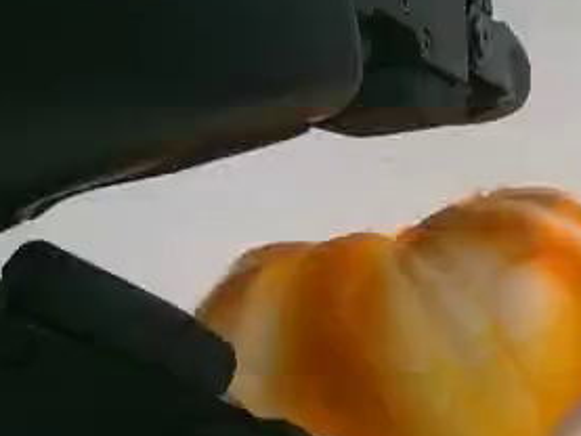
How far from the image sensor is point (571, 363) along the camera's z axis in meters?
0.167

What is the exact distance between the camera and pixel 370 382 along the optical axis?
0.491ft

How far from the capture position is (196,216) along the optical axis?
35.4 centimetres

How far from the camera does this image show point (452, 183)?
297 millimetres

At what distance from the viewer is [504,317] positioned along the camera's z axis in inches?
6.41

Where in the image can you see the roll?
(428,340)

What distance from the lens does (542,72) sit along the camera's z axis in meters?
0.346
